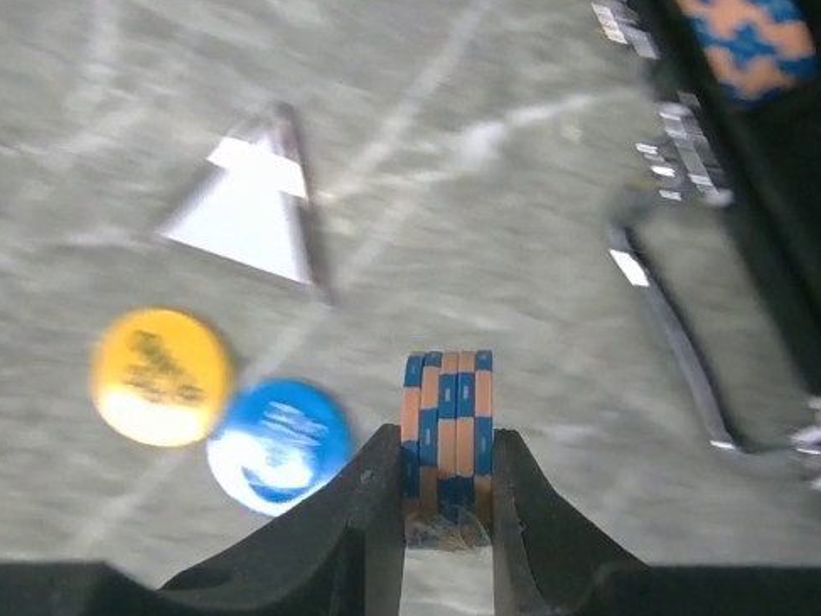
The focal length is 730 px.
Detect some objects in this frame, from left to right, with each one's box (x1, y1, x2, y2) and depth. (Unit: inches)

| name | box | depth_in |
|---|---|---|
| yellow round disc | [91, 309, 234, 447] | 10.4 |
| white triangular object | [160, 105, 320, 285] | 10.0 |
| blue round disc | [207, 380, 354, 516] | 10.2 |

